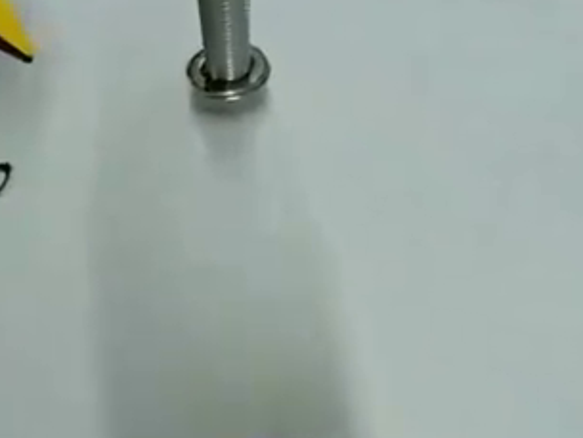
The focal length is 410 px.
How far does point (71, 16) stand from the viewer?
0.217 metres

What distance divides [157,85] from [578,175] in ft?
0.739

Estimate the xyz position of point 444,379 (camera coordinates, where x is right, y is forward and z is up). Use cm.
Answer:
(5.7, 13.4, -5.8)

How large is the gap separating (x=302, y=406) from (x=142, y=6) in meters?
0.240

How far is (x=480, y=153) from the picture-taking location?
18.1 cm

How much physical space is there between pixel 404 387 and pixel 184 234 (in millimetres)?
100

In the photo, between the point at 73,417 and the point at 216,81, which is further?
the point at 216,81

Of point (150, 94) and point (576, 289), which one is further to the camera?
point (150, 94)

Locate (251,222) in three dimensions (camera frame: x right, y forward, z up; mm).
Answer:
(-15, 156, -1)

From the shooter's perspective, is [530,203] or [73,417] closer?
[73,417]

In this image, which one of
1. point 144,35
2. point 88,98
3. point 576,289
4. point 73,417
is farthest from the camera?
point 144,35

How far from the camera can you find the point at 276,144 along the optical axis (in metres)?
0.173

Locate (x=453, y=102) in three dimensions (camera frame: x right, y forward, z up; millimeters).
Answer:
(83, 194, 63)

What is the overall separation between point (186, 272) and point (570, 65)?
28.9 cm

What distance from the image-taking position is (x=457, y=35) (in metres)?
0.223

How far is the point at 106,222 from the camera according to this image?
15.3 cm

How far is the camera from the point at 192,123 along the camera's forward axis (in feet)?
0.579

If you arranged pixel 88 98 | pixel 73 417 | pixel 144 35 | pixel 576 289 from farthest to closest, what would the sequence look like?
1. pixel 144 35
2. pixel 88 98
3. pixel 576 289
4. pixel 73 417

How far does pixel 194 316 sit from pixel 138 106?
106 millimetres

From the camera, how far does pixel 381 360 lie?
0.136 m

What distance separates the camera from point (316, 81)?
0.192 m

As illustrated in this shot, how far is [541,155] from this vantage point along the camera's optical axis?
186mm

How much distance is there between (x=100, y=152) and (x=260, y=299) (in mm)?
100
